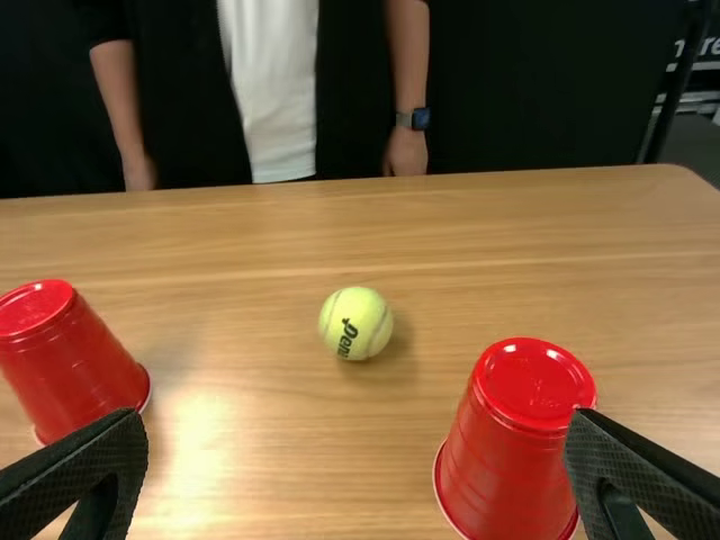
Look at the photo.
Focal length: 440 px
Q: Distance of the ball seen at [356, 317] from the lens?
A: Roughly 35.7 cm.
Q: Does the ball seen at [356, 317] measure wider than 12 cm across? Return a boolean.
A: False
